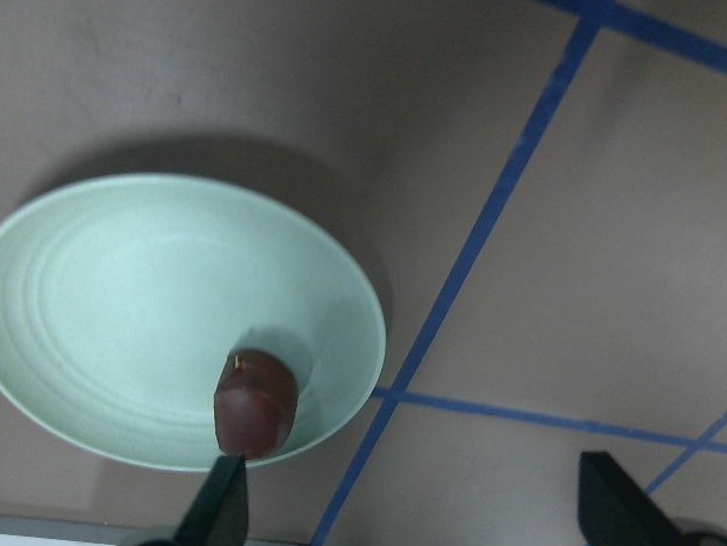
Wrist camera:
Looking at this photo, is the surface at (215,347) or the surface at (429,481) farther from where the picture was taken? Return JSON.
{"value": "surface at (429,481)"}
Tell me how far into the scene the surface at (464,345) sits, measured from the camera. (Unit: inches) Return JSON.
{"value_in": 12.6}
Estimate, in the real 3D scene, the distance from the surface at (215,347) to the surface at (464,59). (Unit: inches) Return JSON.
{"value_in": 7.7}
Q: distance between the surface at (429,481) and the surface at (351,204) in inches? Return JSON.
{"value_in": 9.5}
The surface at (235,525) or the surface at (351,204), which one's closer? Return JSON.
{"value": "surface at (235,525)"}
